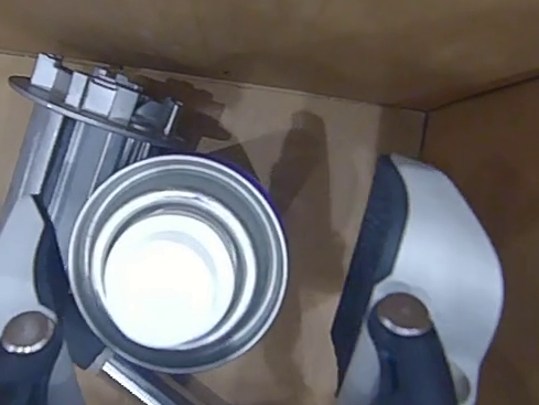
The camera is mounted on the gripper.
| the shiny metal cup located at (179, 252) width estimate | 42 millimeters. |
